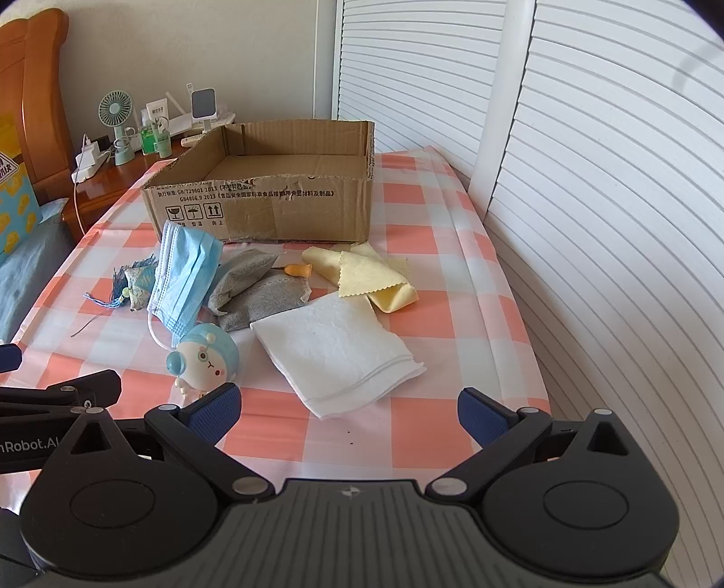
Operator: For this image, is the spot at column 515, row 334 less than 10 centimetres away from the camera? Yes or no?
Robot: no
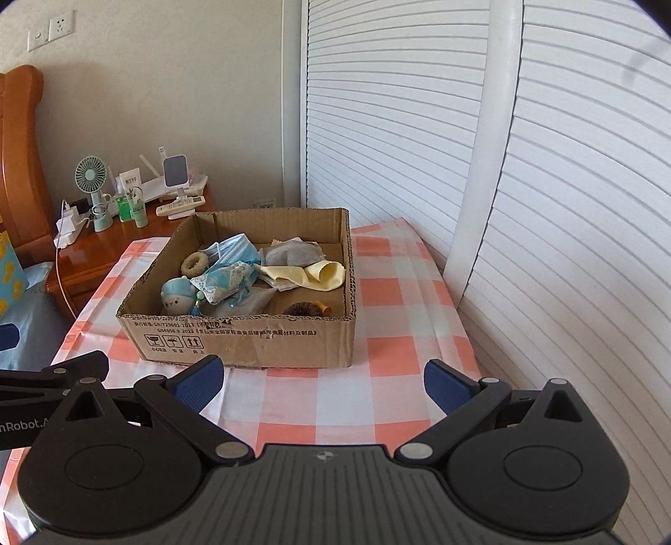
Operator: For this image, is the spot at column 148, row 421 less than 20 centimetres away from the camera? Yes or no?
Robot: yes
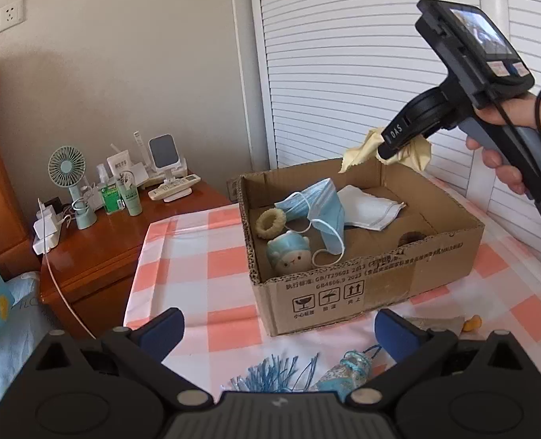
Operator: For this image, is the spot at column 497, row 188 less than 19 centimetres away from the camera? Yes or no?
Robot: no
